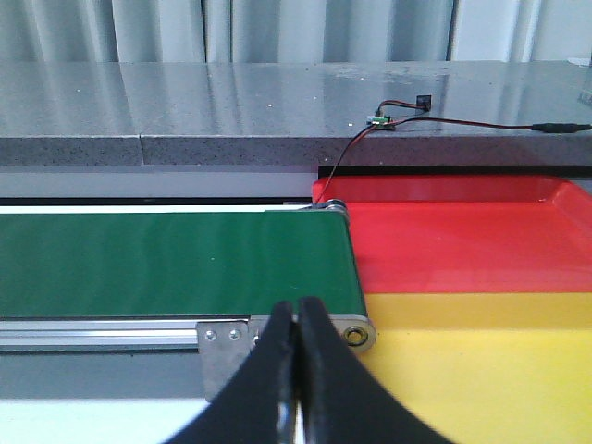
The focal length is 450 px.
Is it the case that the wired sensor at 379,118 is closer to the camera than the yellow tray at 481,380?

No.

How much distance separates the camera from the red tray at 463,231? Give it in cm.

52.6 centimeters.

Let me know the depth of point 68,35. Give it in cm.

116.1 centimeters.

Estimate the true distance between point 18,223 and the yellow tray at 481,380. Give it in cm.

40.6 centimeters.

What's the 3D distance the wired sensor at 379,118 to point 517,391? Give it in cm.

37.1 centimeters.

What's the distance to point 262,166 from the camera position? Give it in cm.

58.6 centimeters.

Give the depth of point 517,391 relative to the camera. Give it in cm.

31.9 centimeters.

